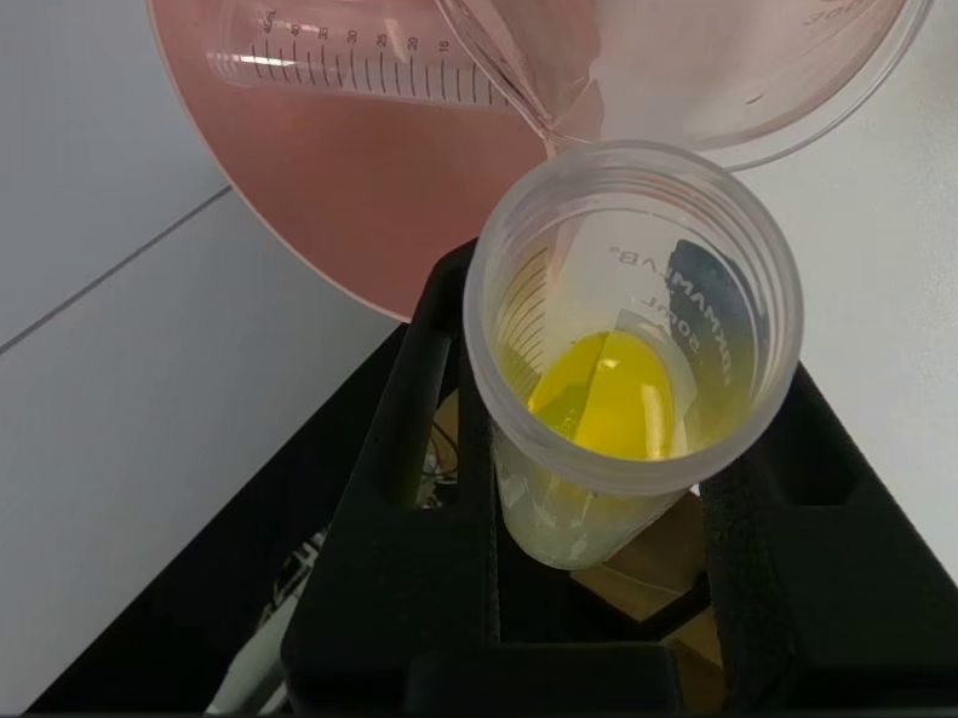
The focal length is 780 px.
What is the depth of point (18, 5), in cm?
27.0
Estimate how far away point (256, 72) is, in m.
0.246
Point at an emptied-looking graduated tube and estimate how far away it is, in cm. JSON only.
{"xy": [326, 46], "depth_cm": 23.5}
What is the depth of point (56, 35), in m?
0.289
